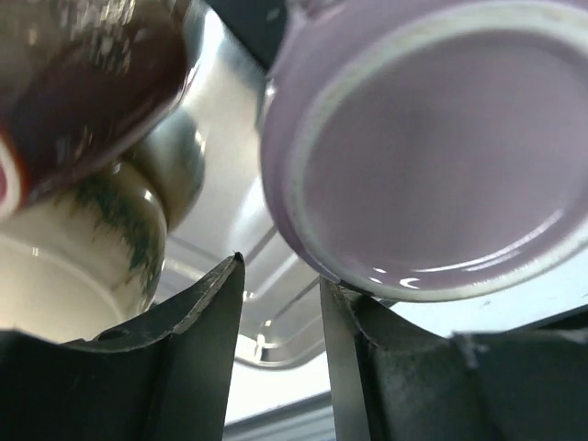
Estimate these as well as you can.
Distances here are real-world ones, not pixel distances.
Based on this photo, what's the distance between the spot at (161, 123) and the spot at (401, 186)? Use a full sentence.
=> The estimated distance from the spot at (401, 186) to the spot at (161, 123) is 121 mm.
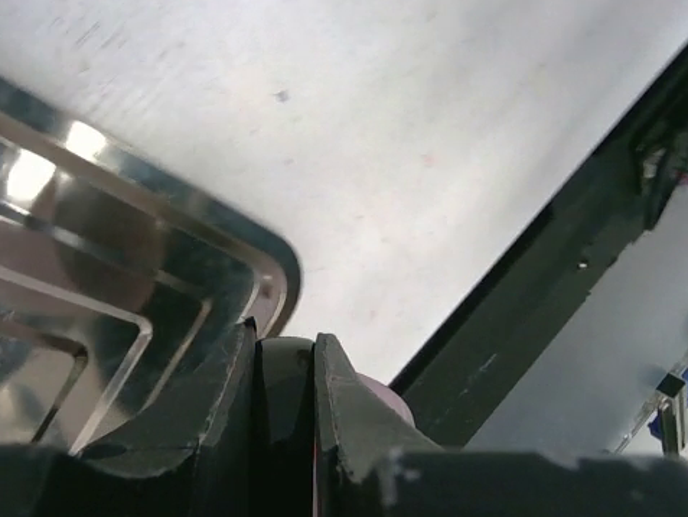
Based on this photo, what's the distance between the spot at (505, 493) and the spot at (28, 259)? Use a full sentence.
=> The estimated distance from the spot at (28, 259) to the spot at (505, 493) is 222 mm.
